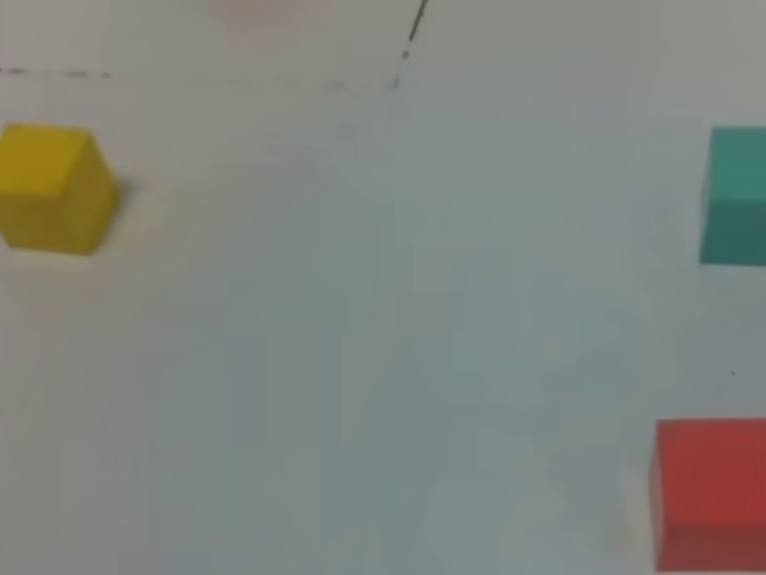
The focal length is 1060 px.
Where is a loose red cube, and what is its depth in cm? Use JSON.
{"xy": [719, 495], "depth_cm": 35.3}
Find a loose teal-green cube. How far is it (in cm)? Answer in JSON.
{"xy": [756, 196], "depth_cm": 42.5}
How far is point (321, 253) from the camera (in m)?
0.476
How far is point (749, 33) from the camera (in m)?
0.550
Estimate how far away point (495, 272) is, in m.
0.466
